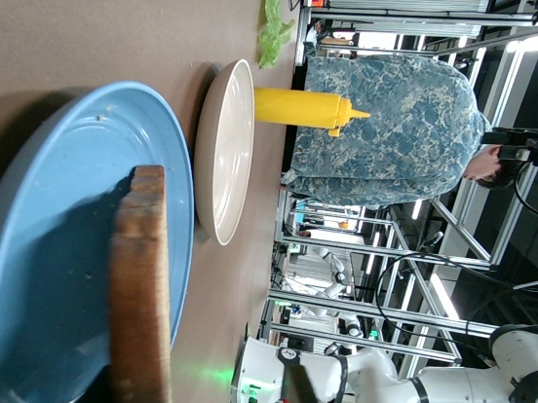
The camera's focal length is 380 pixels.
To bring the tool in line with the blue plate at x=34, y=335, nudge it left.
